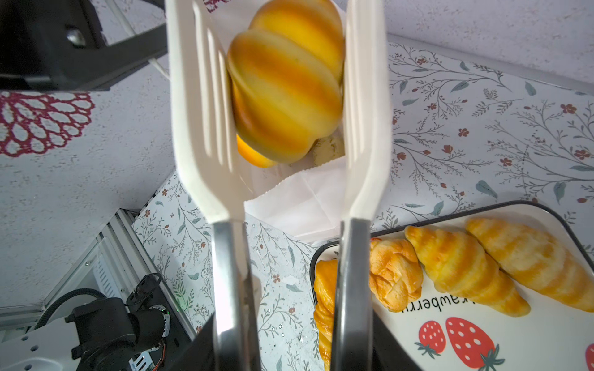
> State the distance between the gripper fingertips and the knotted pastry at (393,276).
approx. 9.9 in
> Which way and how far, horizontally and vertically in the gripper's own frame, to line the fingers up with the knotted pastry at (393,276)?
right: 5.5 in / down: 6.1 in
